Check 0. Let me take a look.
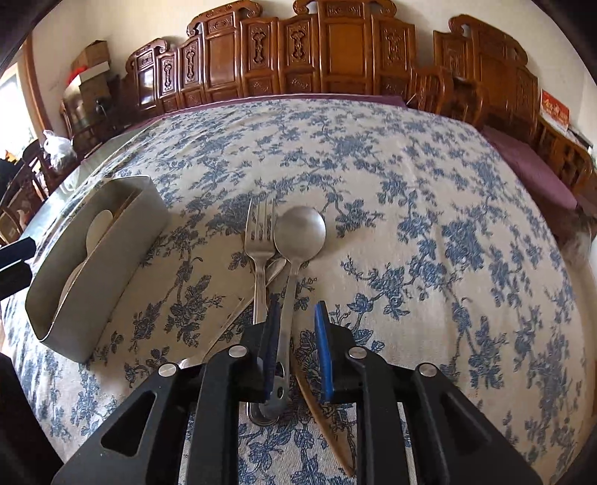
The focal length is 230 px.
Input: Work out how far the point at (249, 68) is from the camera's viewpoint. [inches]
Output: 37.6
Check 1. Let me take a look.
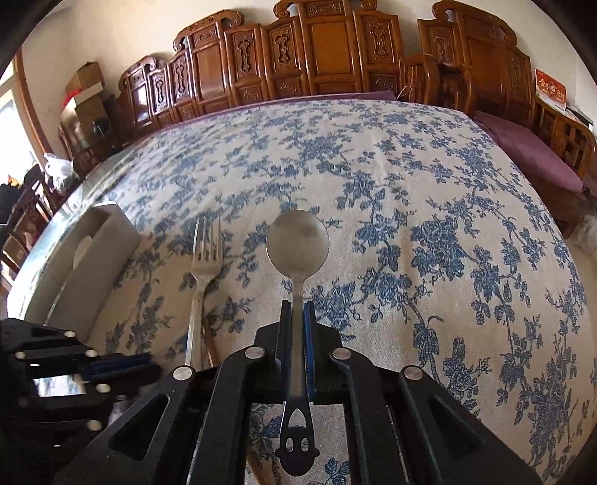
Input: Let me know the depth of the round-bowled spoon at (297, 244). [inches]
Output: 6.0
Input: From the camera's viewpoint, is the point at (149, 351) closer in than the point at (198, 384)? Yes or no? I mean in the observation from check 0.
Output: no
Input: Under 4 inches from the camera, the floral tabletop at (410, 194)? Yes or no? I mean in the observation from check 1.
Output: no
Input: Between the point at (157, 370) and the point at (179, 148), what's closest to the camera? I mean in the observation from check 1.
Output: point at (157, 370)
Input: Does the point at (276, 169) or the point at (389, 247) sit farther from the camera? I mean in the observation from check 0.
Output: point at (276, 169)
